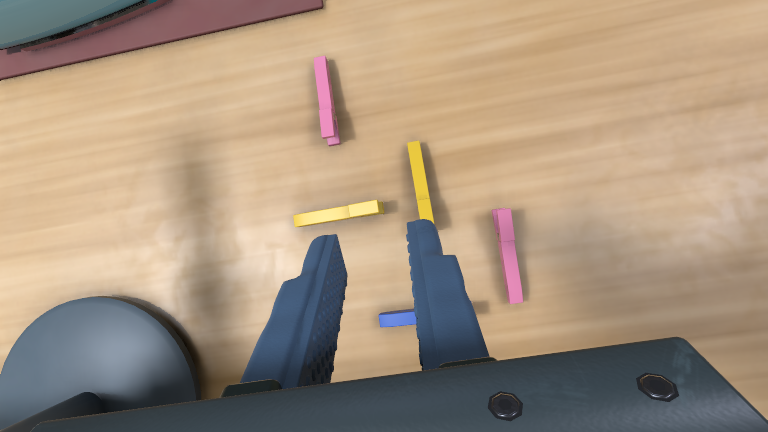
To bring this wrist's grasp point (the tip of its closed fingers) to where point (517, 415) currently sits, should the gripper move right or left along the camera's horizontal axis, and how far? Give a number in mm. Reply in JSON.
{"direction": "right", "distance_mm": 21}

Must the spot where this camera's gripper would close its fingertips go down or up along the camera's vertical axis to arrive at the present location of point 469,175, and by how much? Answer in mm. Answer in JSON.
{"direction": "up", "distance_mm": 45}

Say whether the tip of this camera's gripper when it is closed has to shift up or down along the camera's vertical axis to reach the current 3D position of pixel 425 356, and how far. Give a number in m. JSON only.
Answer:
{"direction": "down", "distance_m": 0.017}

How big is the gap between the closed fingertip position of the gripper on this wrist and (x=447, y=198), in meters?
0.17

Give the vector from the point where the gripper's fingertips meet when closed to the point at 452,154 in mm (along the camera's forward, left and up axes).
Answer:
(157, -58, 62)

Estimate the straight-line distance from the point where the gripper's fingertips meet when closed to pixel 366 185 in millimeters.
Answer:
167

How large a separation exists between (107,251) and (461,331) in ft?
1.18

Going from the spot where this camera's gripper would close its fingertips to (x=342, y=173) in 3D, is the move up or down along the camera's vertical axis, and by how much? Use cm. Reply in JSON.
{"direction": "up", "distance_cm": 4.8}

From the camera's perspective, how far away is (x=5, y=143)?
0.35 meters

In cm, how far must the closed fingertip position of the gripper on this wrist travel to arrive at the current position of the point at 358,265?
16.3

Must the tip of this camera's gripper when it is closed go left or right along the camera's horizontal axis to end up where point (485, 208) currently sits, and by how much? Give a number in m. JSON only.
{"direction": "right", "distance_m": 0.083}

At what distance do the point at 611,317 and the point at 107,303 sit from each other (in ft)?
1.31

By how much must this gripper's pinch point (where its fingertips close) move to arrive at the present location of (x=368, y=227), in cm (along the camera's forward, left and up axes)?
(16.1, 0.9, 0.4)

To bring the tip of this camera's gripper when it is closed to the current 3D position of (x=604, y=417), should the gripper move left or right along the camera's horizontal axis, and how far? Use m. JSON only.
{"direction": "right", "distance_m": 0.032}

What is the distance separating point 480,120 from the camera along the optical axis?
0.31 meters

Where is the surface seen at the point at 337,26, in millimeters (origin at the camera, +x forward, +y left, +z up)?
(324, 39, 159)

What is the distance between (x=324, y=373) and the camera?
10.3 cm

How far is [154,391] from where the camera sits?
308 mm

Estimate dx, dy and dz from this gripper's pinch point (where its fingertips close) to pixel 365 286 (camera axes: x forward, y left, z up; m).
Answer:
(0.158, 0.012, -0.044)

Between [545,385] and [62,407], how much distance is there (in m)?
0.37
